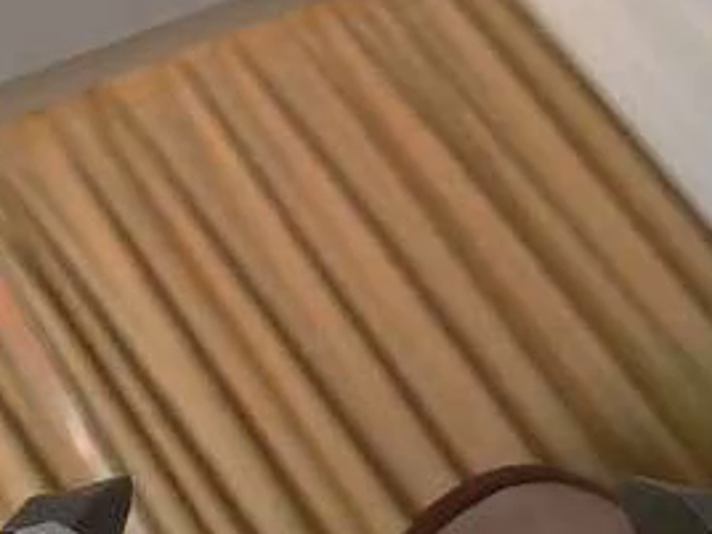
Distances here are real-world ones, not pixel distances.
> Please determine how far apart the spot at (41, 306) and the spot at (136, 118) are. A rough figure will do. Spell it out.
Two feet.
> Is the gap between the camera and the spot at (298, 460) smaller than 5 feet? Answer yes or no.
No.
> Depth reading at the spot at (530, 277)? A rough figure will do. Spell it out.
Nine feet.
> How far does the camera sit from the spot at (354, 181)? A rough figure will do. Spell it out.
Nine feet.
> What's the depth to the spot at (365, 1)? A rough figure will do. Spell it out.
Ten feet.
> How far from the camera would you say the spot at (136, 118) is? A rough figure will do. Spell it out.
Eight feet.
